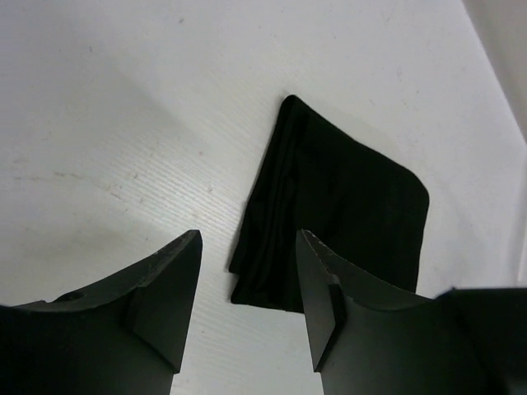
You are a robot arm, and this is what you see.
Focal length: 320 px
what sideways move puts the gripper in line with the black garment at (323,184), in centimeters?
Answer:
right: 6.1 centimeters
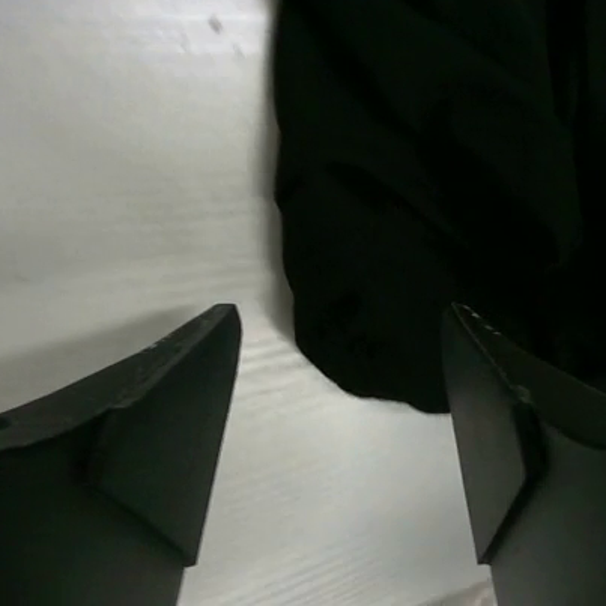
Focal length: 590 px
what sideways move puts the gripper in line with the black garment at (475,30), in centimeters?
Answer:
right: 4.0 centimeters
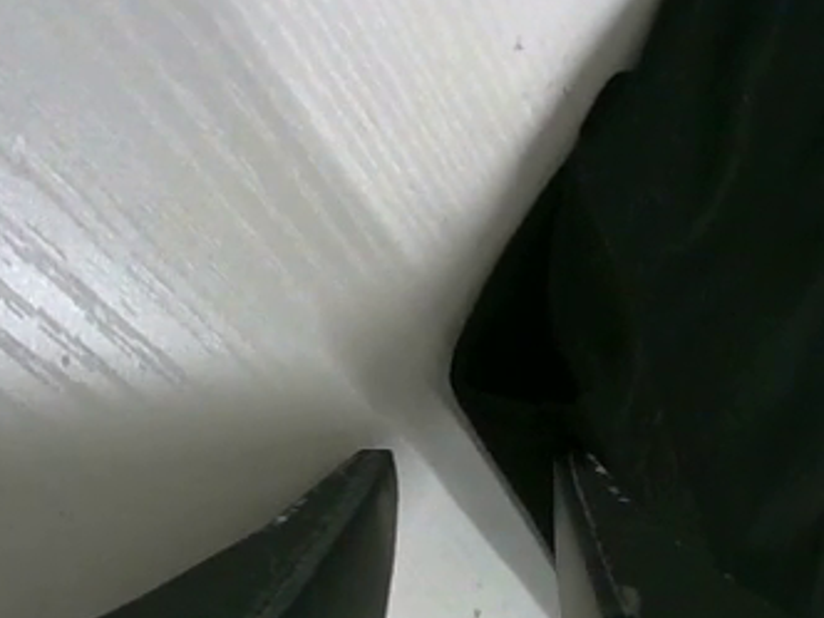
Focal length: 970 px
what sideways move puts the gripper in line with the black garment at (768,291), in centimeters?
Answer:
right: 7.3 centimeters
